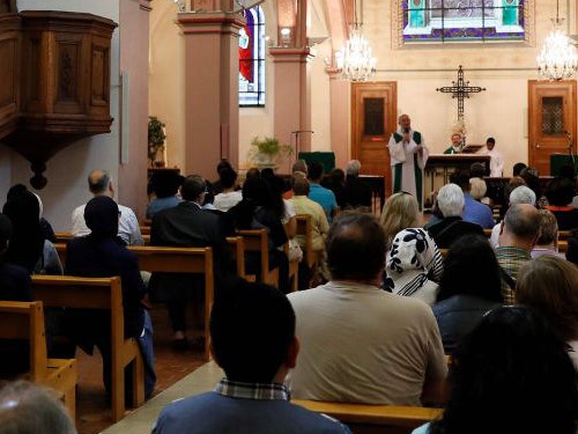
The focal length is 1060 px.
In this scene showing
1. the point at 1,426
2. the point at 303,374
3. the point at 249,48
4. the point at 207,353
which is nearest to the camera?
the point at 1,426

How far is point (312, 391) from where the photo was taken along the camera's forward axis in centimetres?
322

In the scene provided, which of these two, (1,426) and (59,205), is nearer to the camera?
(1,426)

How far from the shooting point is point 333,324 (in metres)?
3.20

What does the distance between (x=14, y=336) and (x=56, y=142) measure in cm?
500

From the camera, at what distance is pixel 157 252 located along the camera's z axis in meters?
6.70

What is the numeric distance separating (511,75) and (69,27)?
15392 millimetres

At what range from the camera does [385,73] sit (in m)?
22.9

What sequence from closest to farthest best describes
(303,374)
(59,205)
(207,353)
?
(303,374), (207,353), (59,205)

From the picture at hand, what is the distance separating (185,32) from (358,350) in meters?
10.1

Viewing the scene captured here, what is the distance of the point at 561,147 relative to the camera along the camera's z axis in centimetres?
2229

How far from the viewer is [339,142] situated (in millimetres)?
22353

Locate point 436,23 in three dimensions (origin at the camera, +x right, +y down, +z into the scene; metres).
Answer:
(3.18, -4.18, 22.93)

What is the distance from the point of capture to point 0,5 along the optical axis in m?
9.82

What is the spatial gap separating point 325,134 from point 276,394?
64.9 ft

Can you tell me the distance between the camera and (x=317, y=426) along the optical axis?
87.7 inches

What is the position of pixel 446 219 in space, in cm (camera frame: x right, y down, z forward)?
(93, 1, 643)

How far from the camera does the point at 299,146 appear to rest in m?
17.9

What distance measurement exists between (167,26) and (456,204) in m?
14.7

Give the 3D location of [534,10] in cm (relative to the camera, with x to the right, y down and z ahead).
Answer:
(518, -436, 2250)

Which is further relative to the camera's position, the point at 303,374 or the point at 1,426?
the point at 303,374

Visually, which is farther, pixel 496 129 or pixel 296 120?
pixel 496 129

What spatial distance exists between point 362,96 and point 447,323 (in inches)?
760
